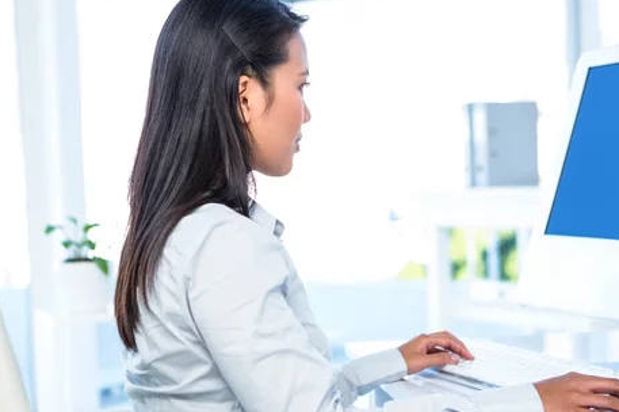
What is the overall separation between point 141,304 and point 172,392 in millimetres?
111

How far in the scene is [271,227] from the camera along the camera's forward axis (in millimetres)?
1227

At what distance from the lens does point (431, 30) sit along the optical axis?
462 centimetres

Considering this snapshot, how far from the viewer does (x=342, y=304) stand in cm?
509

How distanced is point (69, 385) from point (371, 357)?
7.40 ft

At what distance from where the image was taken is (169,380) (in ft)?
3.62

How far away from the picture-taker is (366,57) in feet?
15.9

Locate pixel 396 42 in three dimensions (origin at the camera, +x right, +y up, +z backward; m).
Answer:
(0.44, 0.84, -4.74)

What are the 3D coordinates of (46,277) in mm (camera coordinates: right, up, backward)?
(-1132, -306, -3934)

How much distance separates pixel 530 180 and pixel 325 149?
1932 mm

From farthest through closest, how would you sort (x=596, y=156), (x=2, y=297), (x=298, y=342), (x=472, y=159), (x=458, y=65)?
(x=458, y=65)
(x=2, y=297)
(x=472, y=159)
(x=596, y=156)
(x=298, y=342)

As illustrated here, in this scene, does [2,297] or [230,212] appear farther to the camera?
[2,297]

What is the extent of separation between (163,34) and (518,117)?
2045 millimetres

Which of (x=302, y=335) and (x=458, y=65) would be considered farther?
(x=458, y=65)

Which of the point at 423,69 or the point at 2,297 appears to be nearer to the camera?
the point at 2,297

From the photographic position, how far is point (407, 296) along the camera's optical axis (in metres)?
5.03

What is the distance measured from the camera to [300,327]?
1012 mm

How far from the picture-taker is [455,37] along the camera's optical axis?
4546mm

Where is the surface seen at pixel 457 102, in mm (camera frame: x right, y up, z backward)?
(739, 519, -4628)

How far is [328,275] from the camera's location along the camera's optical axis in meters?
5.05

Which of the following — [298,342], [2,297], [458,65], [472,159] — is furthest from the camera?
[458,65]

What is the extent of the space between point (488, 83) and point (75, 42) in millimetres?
1946

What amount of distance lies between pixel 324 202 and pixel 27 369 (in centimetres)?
185
